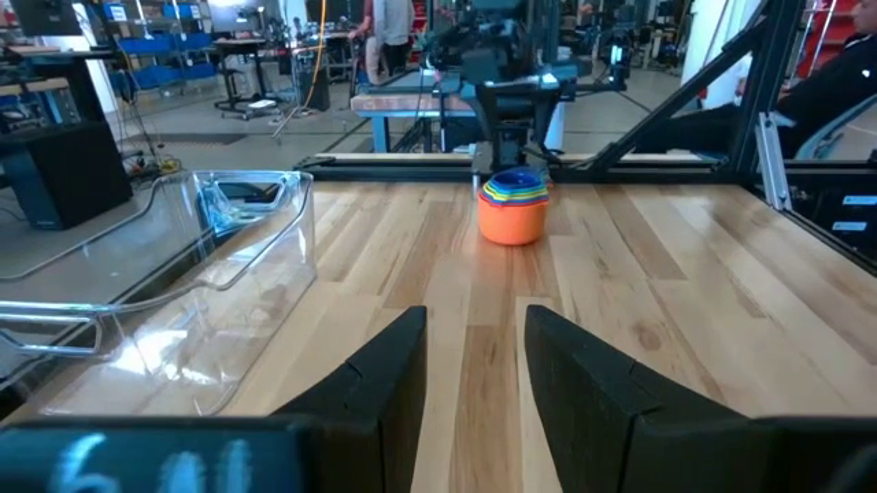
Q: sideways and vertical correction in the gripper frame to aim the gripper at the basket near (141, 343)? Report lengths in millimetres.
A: Left 218 millimetres, down 109 millimetres.
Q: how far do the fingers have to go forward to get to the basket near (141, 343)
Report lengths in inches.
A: 6.6 inches.
